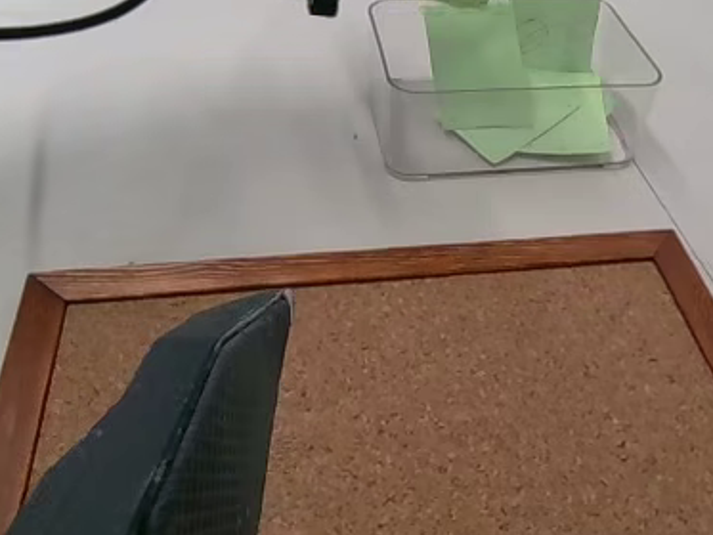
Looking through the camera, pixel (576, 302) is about 12.7 in away.
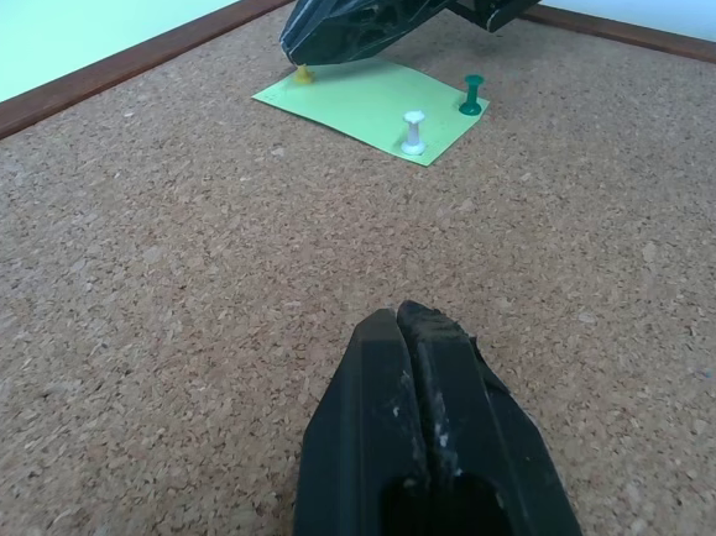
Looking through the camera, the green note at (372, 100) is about 7.0 in away.
